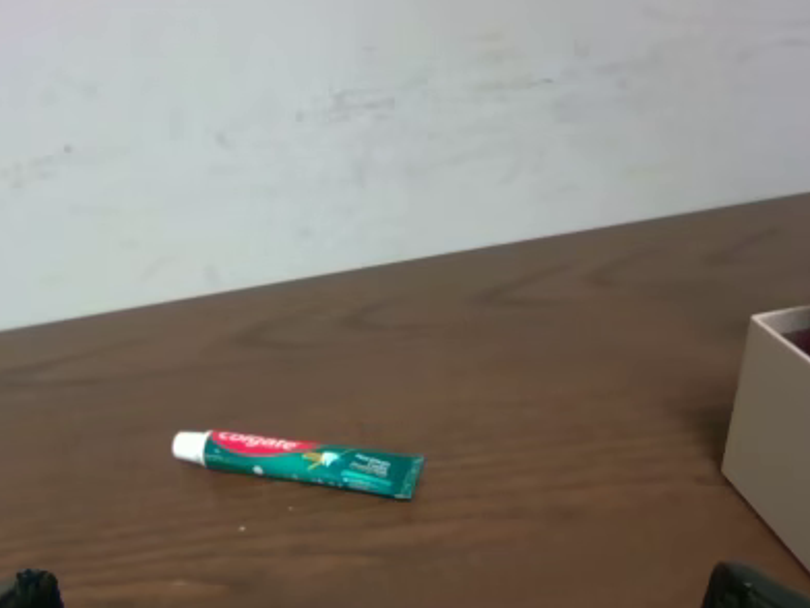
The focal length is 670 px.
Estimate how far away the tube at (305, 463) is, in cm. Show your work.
Physical size: about 14.6 cm
Edge pixels: (172, 446), (416, 478)
Size in the image = sqrt((416 - 172)^2 + (478 - 446)^2) = 246 px
Distance = focal length * physical size / size in the image = 670 * 14.6 / 246 = 39.8 cm
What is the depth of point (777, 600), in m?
0.080
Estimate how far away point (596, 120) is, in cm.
58.7
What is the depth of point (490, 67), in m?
0.553
